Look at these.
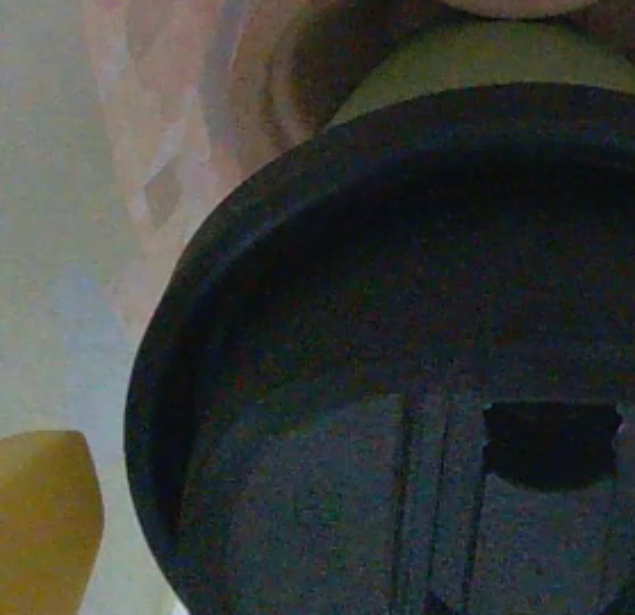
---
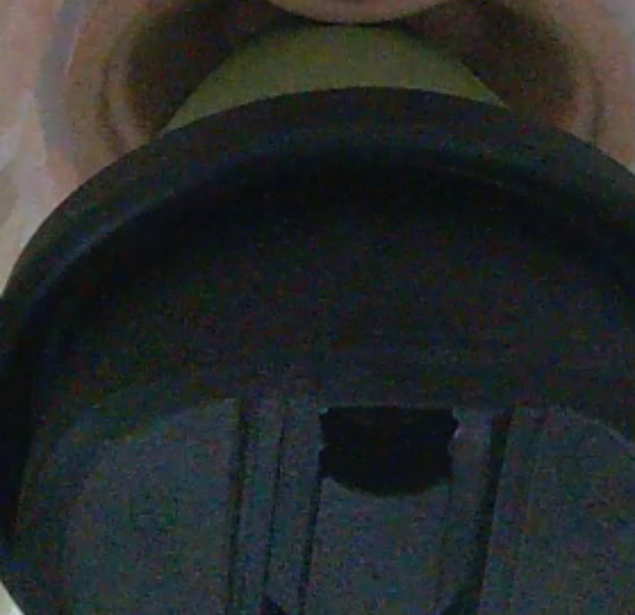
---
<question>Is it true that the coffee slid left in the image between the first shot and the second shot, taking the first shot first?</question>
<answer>Yes.</answer>
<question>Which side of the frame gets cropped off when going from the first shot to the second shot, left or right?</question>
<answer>Left.</answer>
